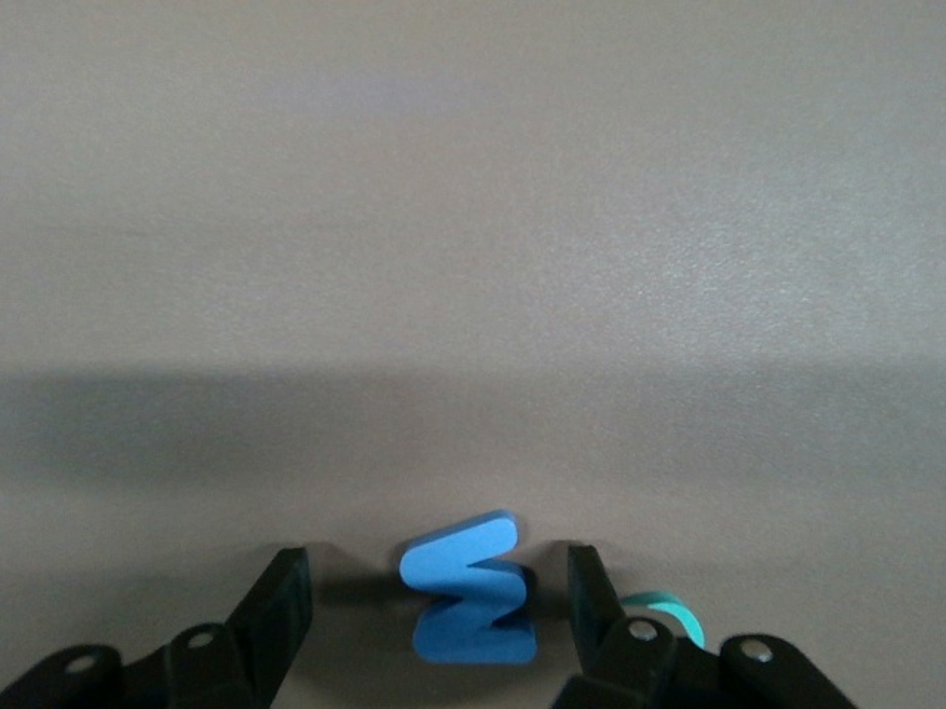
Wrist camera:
The Euclidean distance from the gripper fingertips to the blue letter at (x=470, y=606) is 1.8 cm.
